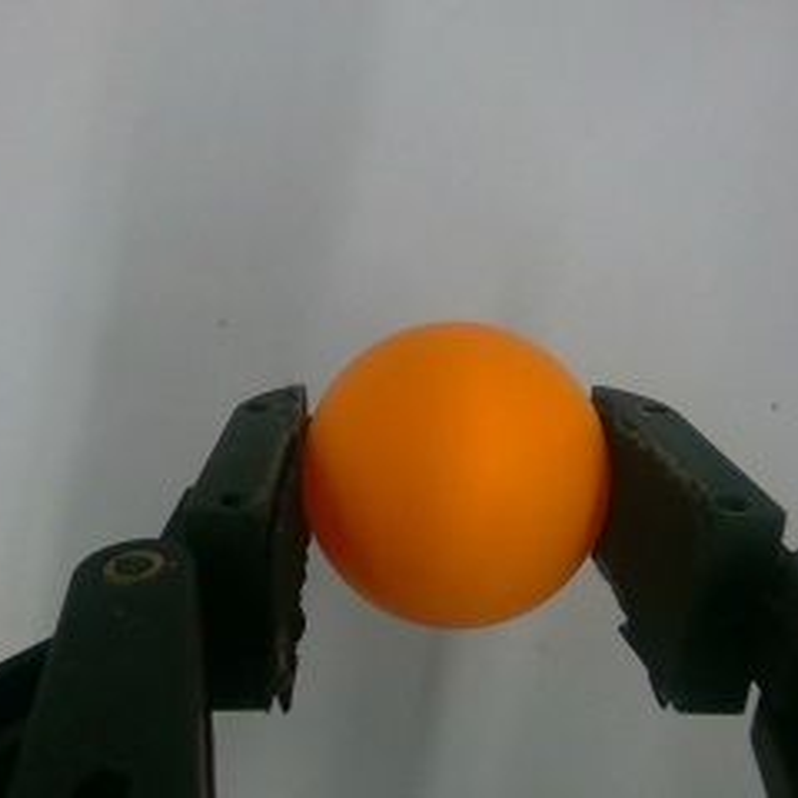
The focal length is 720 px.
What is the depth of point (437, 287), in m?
0.170
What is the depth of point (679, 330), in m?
0.162
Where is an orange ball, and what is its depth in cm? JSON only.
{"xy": [457, 467], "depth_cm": 7.5}
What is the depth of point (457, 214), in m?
0.170
